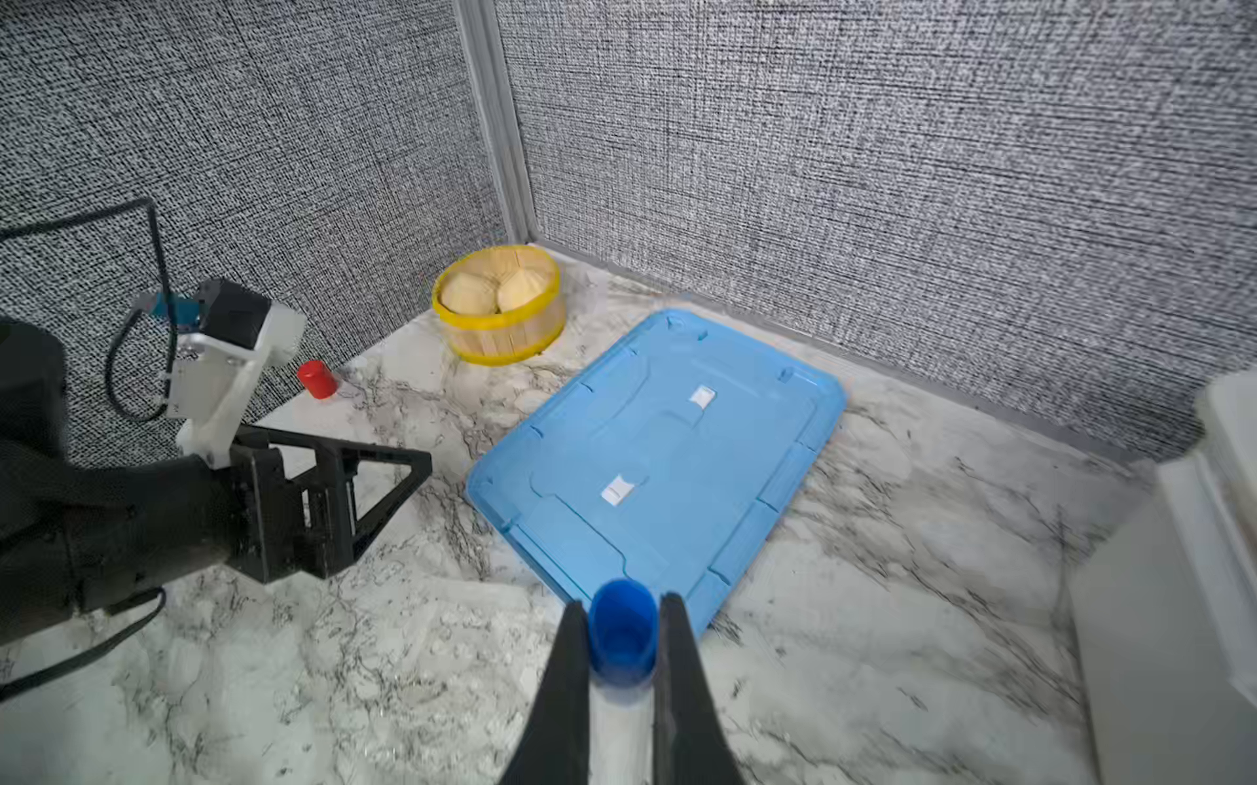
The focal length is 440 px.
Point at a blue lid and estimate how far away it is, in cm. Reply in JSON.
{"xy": [643, 481], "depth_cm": 40.8}
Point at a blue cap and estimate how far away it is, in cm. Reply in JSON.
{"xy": [622, 609], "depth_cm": 9.1}
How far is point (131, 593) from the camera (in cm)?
20.5
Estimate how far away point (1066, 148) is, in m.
0.34
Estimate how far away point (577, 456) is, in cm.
43.5
